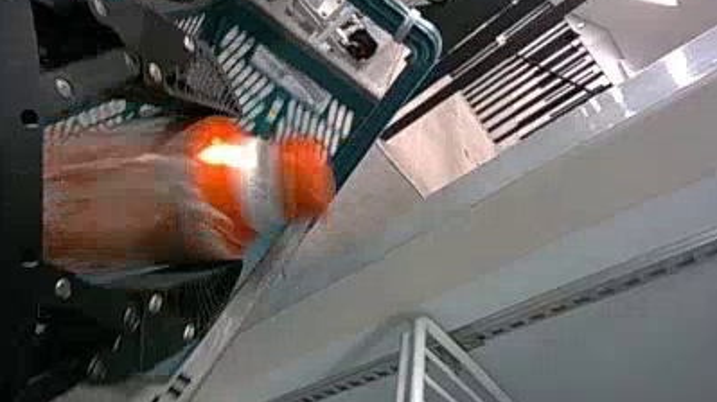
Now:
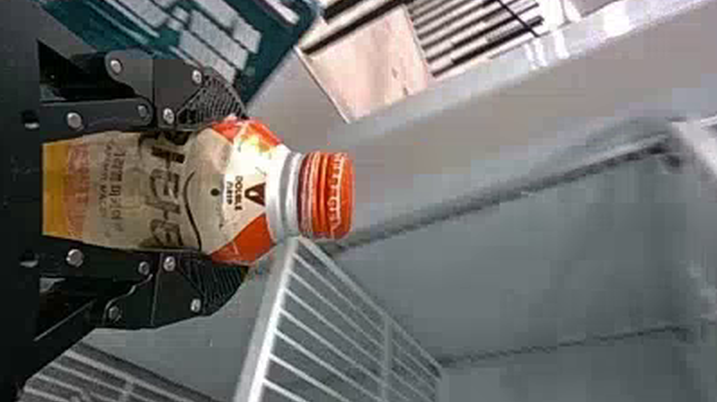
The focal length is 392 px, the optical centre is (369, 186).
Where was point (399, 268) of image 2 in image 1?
[562, 362]
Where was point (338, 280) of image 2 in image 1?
[477, 383]
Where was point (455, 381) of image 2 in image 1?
out of view
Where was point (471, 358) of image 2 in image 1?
out of view
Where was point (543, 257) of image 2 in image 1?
out of view
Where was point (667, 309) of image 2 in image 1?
out of view
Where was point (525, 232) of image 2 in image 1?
out of view
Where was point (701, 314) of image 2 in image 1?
out of view
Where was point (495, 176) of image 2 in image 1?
out of view
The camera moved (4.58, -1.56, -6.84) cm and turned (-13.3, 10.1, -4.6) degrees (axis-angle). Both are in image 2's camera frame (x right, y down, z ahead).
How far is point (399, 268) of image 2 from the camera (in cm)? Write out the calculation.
Match in image 1: (562, 362)
Lens distortion: small
Without the rotation = (562, 362) rotated by (13.3, -10.1, 4.6) degrees = (463, 264)
Disparity in x = 463 − 399 = 64 px
Pixels from centre = 463 − 369 = 94 px
Depth = (focal length × move right − pixels from centre × move ahead) ÷ disparity = (392 × 4.58 − 94 × (-6.84)) ÷ 64 = (1795.36 − (-642.96)) ÷ 64 = 2438.32 ÷ 64 = 38.1 cm
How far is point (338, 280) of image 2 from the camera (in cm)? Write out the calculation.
Match in image 1: (477, 383)
Lens distortion: small
Without the rotation = (477, 383) rotated by (13.3, -10.1, 4.6) degrees = (389, 280)
Disparity in x = 389 − 338 = 51 px
Pixels from centre = 389 − 369 = 20 px
Depth = (focal length × move right − pixels from centre × move ahead) ÷ disparity = (392 × 4.58 − 20 × (-6.84)) ÷ 51 = (1795.36 − (-136.8)) ÷ 51 = 1932.16 ÷ 51 = 37.9 cm
